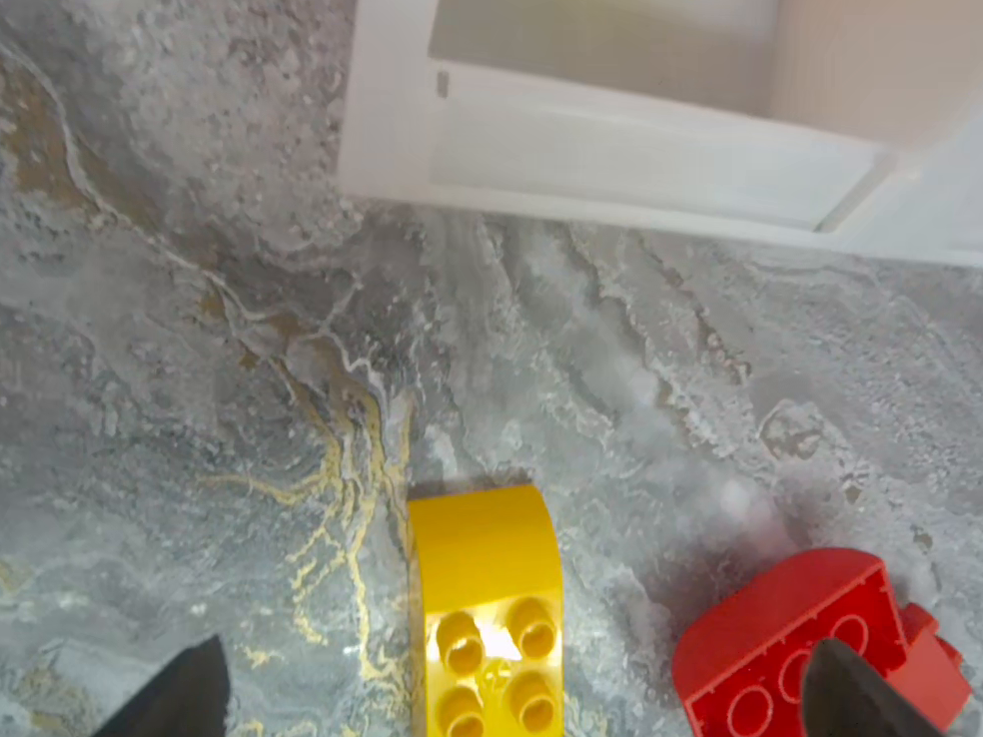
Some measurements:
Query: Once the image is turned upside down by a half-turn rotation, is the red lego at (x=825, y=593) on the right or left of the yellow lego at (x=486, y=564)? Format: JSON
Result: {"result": "left"}
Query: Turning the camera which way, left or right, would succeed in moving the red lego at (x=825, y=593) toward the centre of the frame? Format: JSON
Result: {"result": "right"}
